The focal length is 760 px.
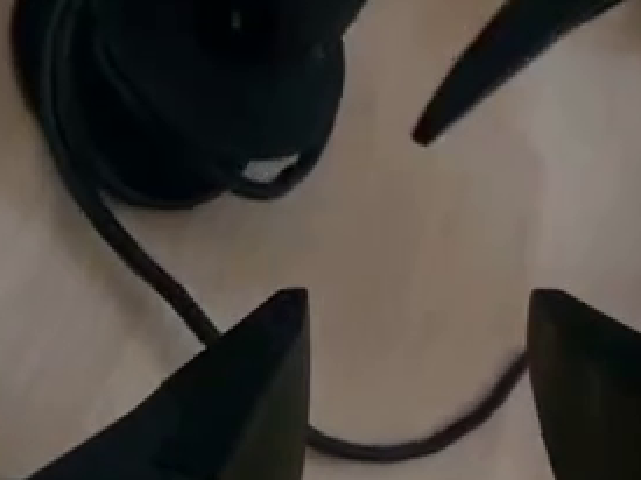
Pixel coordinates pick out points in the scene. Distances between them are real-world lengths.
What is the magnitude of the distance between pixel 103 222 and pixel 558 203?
0.20 metres

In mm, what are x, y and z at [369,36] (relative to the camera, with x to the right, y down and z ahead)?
(16, -66, 239)

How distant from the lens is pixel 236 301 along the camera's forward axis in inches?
7.21

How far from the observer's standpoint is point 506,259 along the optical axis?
0.873 ft

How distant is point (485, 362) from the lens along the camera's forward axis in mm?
246

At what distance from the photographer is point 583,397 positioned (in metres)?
0.08

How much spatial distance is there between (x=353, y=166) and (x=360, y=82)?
0.03m

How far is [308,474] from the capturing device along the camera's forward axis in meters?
0.19

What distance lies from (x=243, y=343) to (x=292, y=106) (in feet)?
0.30

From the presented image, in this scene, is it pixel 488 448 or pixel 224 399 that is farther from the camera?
pixel 488 448

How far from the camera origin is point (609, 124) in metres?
0.35

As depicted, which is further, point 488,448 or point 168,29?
point 488,448

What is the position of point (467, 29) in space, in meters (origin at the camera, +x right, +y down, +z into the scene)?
(0.056, -0.080, 0.281)

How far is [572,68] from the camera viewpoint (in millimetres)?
334

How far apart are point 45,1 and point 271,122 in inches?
2.21

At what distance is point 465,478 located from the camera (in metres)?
0.23

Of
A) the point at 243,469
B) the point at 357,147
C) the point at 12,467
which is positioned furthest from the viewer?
the point at 357,147

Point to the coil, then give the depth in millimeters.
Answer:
(185, 40), 153 millimeters
